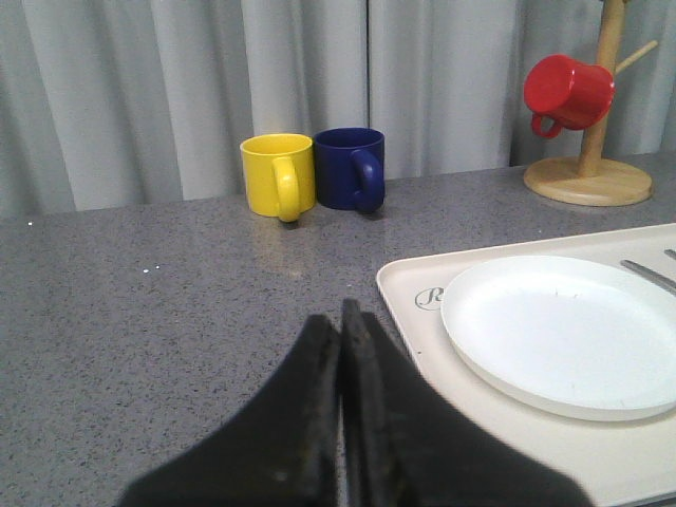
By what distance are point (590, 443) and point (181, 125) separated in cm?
55.1

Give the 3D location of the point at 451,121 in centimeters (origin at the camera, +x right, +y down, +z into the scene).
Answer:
(15.5, -14.8, 71.3)

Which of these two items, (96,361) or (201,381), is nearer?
(201,381)

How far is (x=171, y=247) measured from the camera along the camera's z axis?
22.52 inches

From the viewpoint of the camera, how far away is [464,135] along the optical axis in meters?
0.72

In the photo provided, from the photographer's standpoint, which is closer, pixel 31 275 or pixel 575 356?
pixel 575 356

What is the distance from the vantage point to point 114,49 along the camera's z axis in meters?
0.64

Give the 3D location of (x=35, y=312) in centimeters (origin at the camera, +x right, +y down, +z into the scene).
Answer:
(-27.4, 7.4, 47.2)

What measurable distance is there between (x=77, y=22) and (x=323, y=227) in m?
0.36

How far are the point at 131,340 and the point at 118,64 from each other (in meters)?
0.38

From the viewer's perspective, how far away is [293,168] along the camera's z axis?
1.930ft

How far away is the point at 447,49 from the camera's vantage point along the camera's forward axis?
2.209 feet

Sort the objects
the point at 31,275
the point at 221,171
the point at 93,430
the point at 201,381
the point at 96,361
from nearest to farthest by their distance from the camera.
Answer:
the point at 93,430 → the point at 201,381 → the point at 96,361 → the point at 31,275 → the point at 221,171

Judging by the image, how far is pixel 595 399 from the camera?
0.34 metres

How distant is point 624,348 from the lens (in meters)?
0.38

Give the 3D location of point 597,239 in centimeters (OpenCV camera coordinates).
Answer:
(25.9, 0.9, 52.3)

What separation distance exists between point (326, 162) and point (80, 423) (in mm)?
377

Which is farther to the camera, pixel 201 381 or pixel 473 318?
pixel 473 318

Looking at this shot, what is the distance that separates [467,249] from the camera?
1.759 ft

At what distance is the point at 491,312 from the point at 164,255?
341mm

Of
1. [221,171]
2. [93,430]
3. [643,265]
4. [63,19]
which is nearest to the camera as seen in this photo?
[93,430]

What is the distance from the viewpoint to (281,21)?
62.7cm

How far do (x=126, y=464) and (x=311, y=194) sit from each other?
1.261 ft
